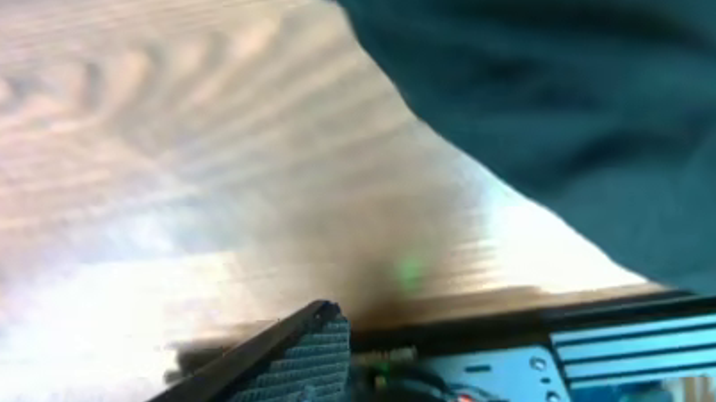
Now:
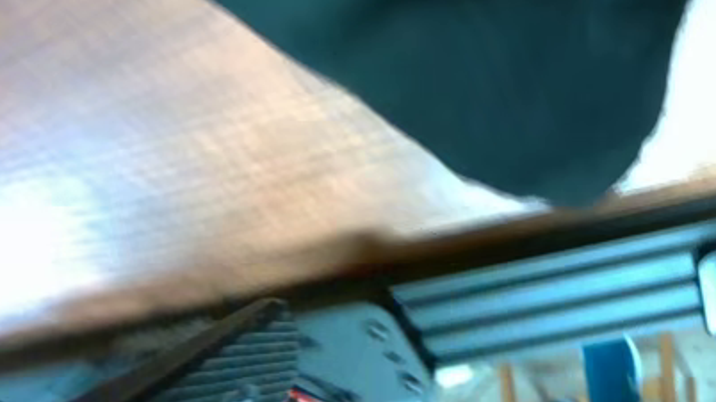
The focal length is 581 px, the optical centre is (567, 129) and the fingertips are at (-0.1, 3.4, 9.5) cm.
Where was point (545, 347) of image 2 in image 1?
[658, 375]
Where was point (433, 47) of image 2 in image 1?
[622, 190]
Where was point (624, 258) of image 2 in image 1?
out of view
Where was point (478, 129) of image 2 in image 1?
[646, 243]
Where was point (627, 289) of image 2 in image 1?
out of view
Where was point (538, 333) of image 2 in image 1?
[656, 366]
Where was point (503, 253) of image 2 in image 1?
[638, 313]
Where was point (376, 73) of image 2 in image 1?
[577, 201]
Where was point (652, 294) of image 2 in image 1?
out of view
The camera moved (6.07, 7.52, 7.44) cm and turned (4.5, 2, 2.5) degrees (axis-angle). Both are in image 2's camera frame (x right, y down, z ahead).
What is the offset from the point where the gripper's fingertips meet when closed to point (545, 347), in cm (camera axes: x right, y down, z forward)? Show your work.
In image 1: (658, 375)
Lens distortion: small
Corrected for the turn = (658, 375) rotated by (-4.5, -2, -2.5) degrees = (652, 425)
Parallax in x = 652 − 545 = 107 px
Pixels from centre = 652 − 567 = 85 px
Depth = (focal length × move right − pixels from centre × move ahead) ÷ parallax = (581 × 6.07 − 85 × 7.44) ÷ 107 = (3526.67 − 632.4) ÷ 107 = 2894.27 ÷ 107 = 27.0 cm
Right of the camera = (x − centre x) × depth ÷ focal length = (545 − 567) × 27.0 ÷ 581 = -1.0 cm
Down from the camera = (y − centre y) × depth ÷ focal length = (347 − 129) × 27.0 ÷ 581 = 10.1 cm
Offset = (right, down, depth) − fingertips = (-1.0, 10.1, 27.0) − (-0.1, 3.4, 9.5) = (-0.9, 6.7, 17.5) cm
Between the fingers? no
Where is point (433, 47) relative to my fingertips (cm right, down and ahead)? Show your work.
In image 1: (622, 190)
Lens distortion: small
Corrected for the turn = (622, 190) rotated by (-4.5, -2, -2.5) degrees = (606, 234)
Parallax in y = 234 − 47 = 187 px
Pixels from centre = 234 − 129 = 105 px
Depth = (focal length × move down − pixels from centre × move ahead) ÷ parallax = (581 × 7.52 − 105 × 7.44) ÷ 187 = (4369.12 − 781.2) ÷ 187 = 3587.92 ÷ 187 = 19.2 cm
Right of the camera = (x − centre x) × depth ÷ focal length = (433 − 567) × 19.2 ÷ 581 = -4.4 cm
Down from the camera = (y − centre y) × depth ÷ focal length = (47 − 129) × 19.2 ÷ 581 = -2.7 cm
Offset = (right, down, depth) − fingertips = (-4.4, -2.7, 19.2) − (-0.1, 3.4, 9.5) = (-4.3, -6.1, 9.7) cm
Between the fingers? no
